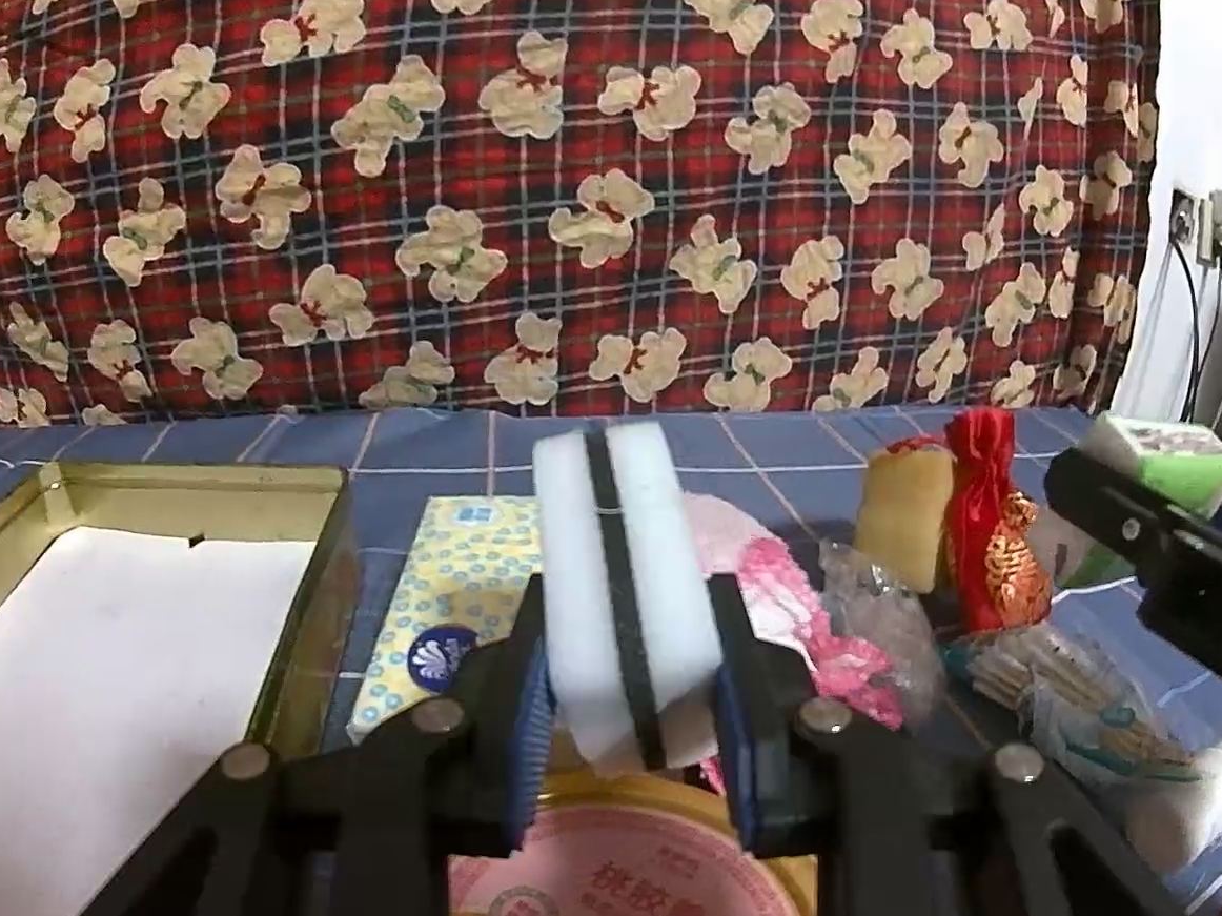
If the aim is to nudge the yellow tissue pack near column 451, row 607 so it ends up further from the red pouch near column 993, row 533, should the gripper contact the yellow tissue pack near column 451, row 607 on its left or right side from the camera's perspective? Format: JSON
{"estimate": "right"}

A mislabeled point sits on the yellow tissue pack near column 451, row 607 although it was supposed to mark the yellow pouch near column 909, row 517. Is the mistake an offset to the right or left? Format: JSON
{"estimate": "left"}

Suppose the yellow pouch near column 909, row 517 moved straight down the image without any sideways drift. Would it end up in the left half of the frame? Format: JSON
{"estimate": "no"}

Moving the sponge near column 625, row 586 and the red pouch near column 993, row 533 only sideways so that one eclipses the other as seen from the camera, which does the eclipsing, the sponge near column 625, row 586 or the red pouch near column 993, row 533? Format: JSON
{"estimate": "the sponge"}

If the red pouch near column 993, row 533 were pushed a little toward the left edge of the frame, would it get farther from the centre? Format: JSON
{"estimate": "no"}

